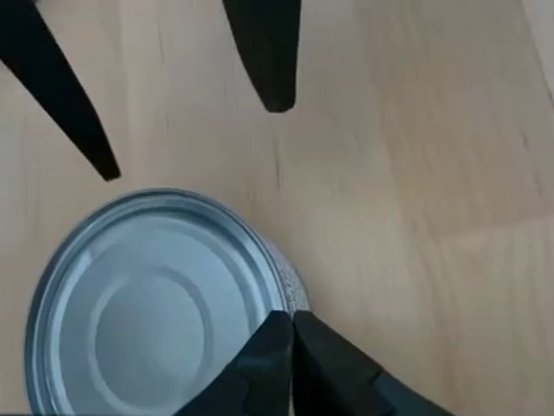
lateral correction for the tin @ column 164, row 283 ... left
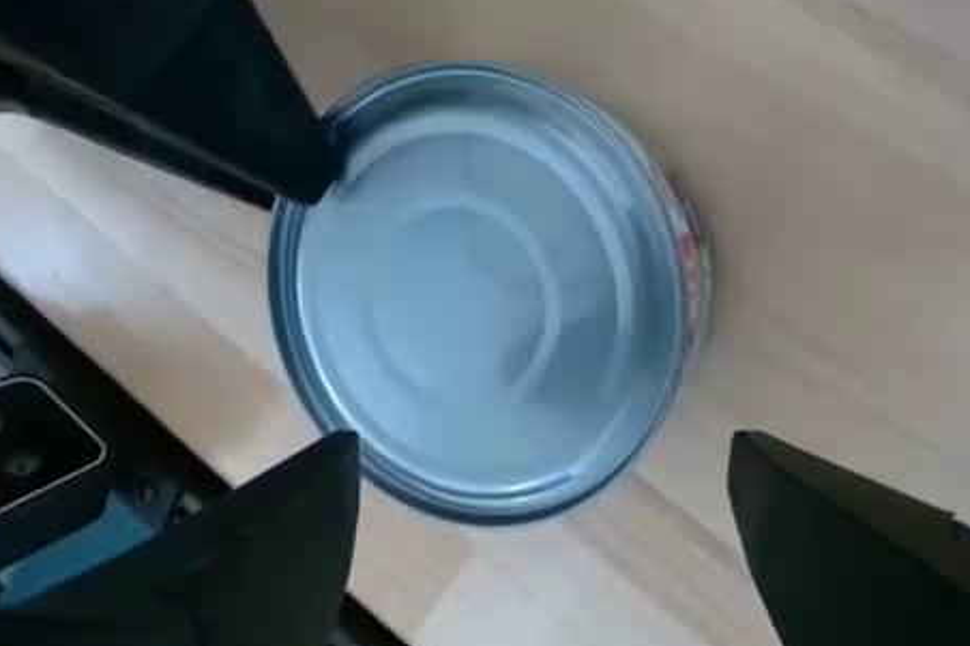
lateral correction for the grey-top tin @ column 481, row 303 ... left
